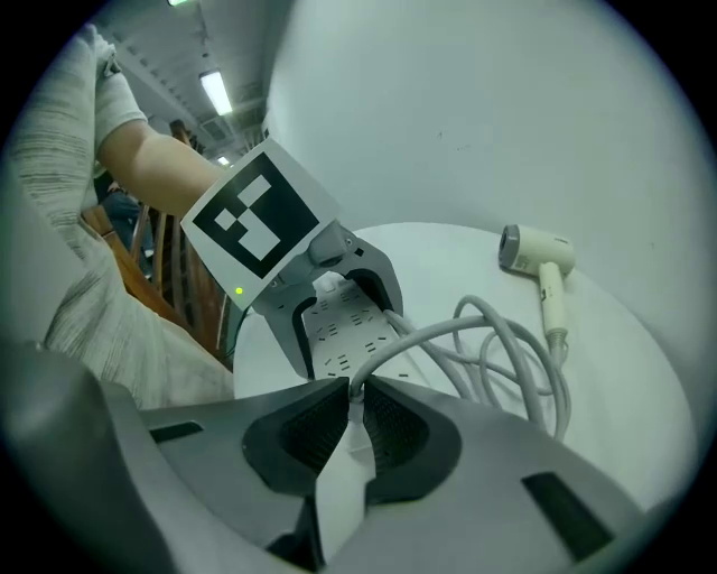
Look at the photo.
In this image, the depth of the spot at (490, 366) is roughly 135 mm.
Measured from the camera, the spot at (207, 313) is 1118 mm away.
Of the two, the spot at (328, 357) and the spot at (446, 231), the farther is the spot at (446, 231).
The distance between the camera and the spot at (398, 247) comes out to 349 mm.
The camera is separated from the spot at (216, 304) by 1278 mm.
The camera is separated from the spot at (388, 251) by 343 mm.
